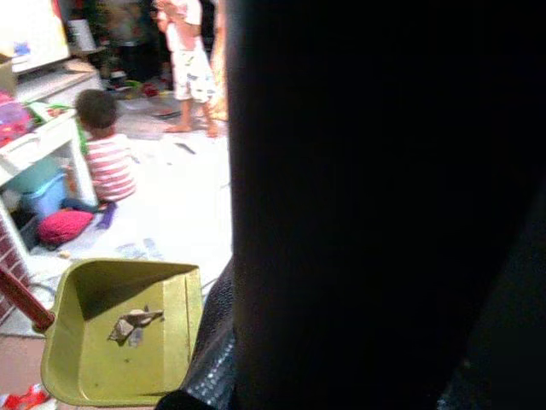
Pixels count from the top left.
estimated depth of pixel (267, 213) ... 0.062 m
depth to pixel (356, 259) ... 0.061 m
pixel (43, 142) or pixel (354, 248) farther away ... pixel (43, 142)
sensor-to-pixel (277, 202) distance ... 0.061 m
